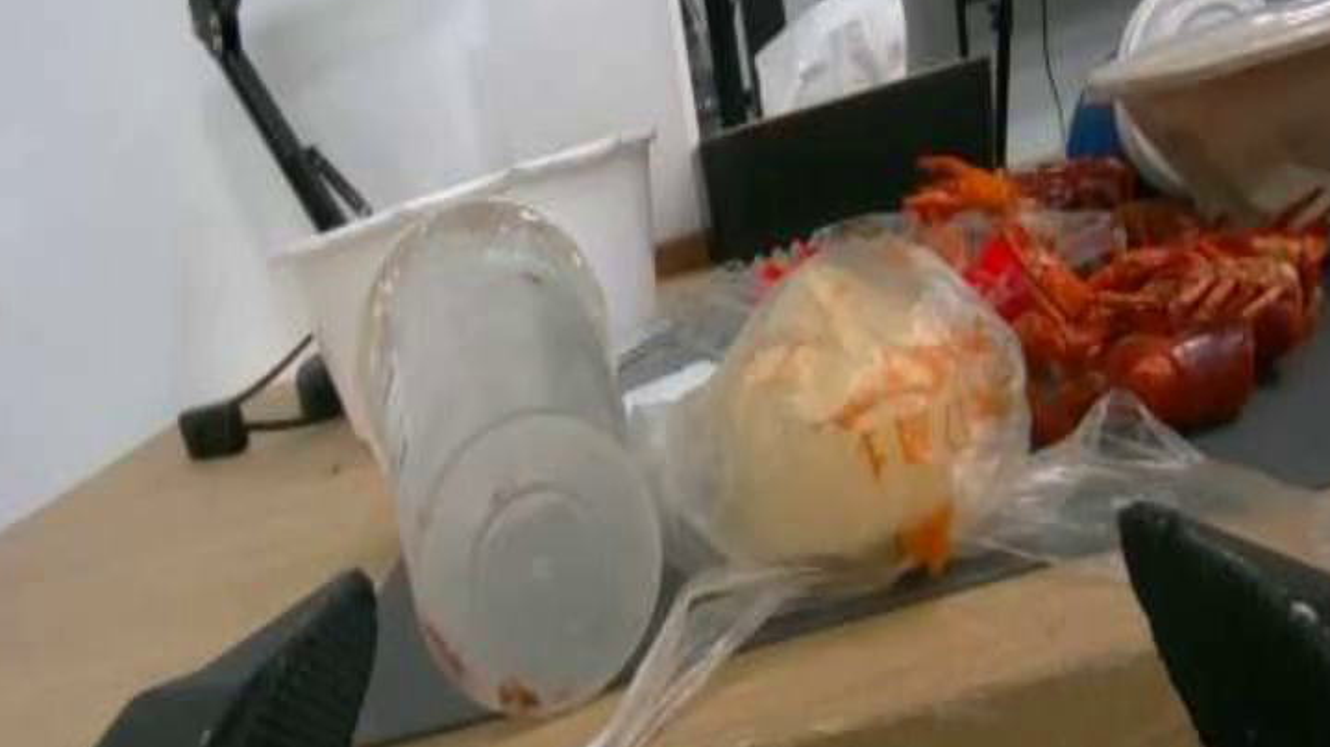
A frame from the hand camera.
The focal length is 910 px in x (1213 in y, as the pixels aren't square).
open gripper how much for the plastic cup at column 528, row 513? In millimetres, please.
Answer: approx. 53 millimetres
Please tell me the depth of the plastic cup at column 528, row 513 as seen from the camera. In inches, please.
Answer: approx. 7.7 inches
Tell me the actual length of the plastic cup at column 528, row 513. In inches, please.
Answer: approx. 5.5 inches
